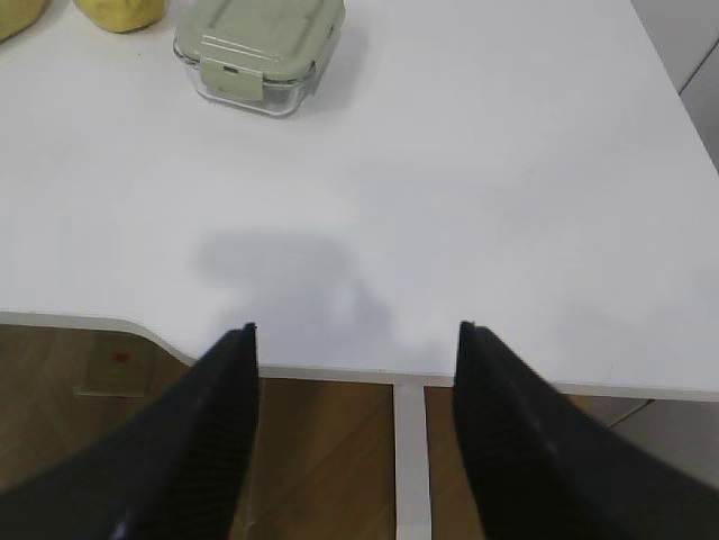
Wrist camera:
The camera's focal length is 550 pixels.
1. Check whether the distance from the camera to pixel [174, 464] is below 3 centimeters.
No.
2. Distance, pixel [482, 303] to pixel [628, 460]? Tell me briefly.
approx 29.2 centimeters
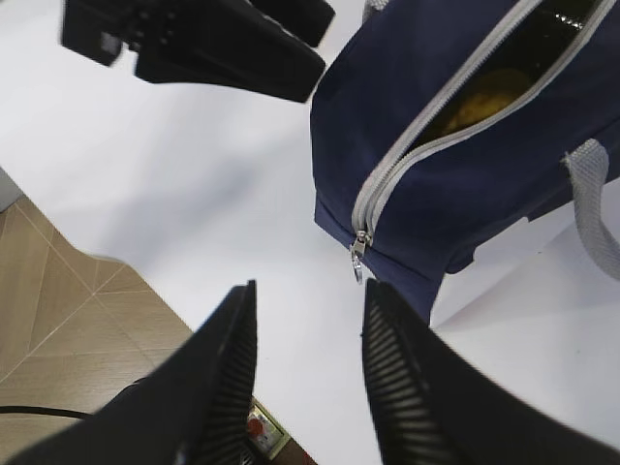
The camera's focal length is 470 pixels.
3. Check whether the distance from the camera to pixel [187, 382] is below 10 centimeters.
Yes.
4. Distance, pixel [25, 209] to pixel [183, 161]? Tell me briefly.
approx 117.4 centimeters
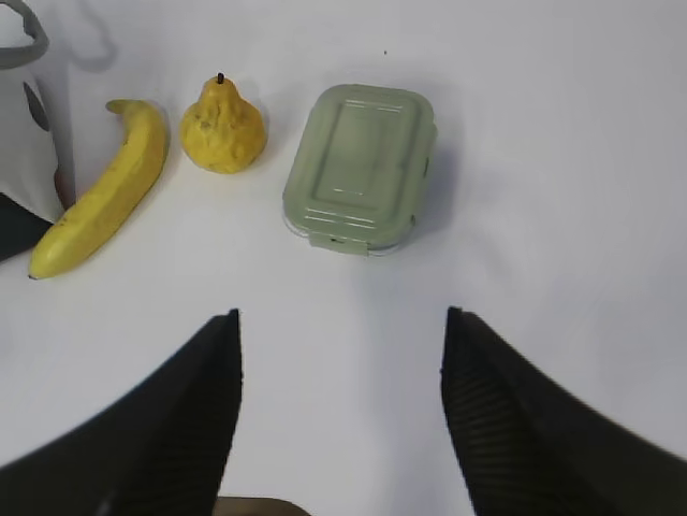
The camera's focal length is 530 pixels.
5. Check whether the distance from the camera to the lunch box @ [360, 166] is below 80 centimeters.
Yes.
6. Distance, pixel [348, 297] to the lunch box @ [360, 166]? Tell me briefly.
approx 10.5 centimeters
